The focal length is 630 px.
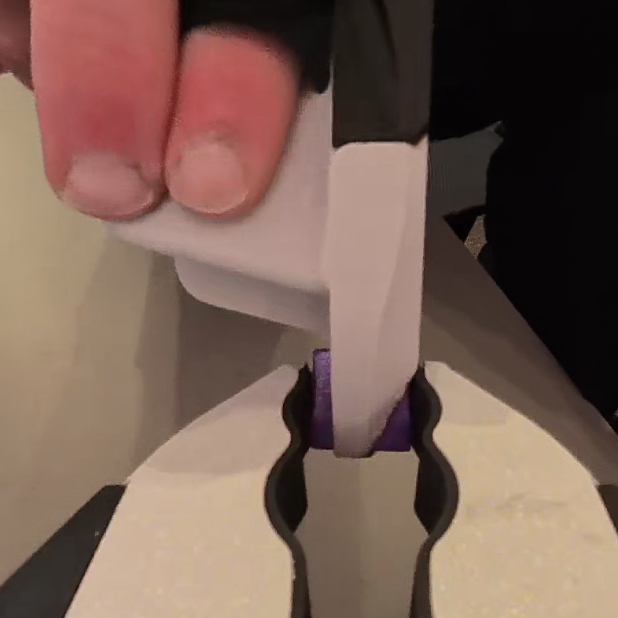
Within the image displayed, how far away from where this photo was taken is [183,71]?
0.11 meters

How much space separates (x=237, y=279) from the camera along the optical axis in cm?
16.1

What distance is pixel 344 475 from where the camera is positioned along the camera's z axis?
31.3 cm

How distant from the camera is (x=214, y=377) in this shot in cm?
33.5

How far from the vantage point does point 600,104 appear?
376 millimetres

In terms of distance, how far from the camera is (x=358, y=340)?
10.9 centimetres

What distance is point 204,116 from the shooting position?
0.11 metres

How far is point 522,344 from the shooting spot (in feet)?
1.34

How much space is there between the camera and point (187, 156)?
0.11 metres
